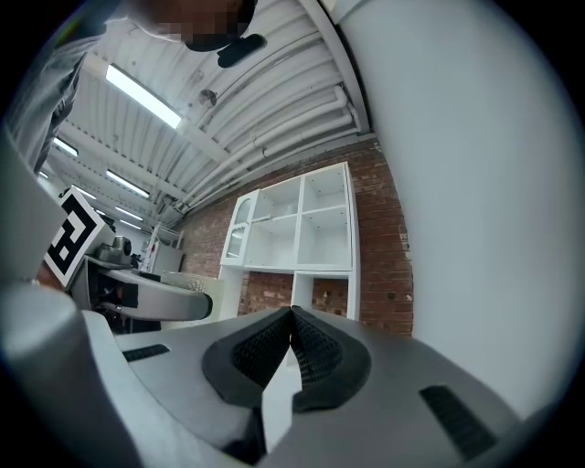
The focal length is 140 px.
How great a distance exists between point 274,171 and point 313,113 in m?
0.879

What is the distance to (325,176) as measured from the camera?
2.877 ft

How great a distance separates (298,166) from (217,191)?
57.84 inches

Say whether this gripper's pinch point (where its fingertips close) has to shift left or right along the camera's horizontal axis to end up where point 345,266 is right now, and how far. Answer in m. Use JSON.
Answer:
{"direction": "right", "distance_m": 0.227}

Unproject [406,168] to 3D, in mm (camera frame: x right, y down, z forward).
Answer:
(621, -368, 588)

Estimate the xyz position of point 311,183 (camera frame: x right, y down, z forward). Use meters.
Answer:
(0.130, -0.376, 0.952)

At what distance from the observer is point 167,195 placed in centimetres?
275.3

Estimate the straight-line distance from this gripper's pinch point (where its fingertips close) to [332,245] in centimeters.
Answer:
81.4

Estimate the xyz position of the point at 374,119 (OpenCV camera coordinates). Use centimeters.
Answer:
(75.3, -108.1, 94.4)

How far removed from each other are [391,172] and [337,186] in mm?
476

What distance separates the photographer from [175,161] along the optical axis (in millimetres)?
1923

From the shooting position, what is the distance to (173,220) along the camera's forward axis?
341.4cm

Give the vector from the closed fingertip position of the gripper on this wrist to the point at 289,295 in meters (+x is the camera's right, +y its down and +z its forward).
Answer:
(-0.022, 0.390, 0.860)

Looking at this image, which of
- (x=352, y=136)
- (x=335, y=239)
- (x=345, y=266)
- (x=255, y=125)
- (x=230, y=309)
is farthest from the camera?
(x=255, y=125)

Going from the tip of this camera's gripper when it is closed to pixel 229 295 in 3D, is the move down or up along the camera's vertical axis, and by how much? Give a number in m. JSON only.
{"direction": "down", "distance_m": 0.451}

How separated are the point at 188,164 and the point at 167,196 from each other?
60.67 inches

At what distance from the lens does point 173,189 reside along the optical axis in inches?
100.22

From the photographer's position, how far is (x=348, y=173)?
73.7cm

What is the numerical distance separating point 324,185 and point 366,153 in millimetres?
647

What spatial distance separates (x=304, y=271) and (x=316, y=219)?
334 mm

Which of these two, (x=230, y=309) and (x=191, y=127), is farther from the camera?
(x=191, y=127)

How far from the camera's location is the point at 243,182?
196.7 cm

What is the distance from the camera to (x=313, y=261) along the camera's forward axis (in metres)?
0.853

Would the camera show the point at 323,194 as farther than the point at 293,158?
No

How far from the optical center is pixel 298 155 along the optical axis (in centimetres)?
150.8

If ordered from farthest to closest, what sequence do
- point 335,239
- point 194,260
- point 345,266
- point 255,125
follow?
1. point 194,260
2. point 255,125
3. point 335,239
4. point 345,266
